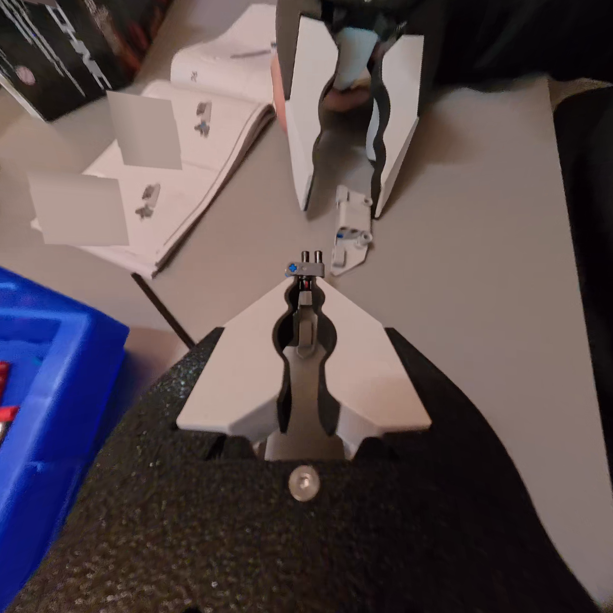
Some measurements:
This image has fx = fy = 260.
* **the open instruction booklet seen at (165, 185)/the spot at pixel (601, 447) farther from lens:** the open instruction booklet seen at (165, 185)
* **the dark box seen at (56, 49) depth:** 233 millimetres
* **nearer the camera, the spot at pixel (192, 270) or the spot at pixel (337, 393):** the spot at pixel (337, 393)
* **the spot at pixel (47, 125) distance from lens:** 262 millimetres
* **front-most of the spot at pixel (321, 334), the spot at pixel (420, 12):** the spot at pixel (321, 334)
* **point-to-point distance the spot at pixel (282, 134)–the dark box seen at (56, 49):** 217 millimetres
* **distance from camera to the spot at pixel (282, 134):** 238 millimetres
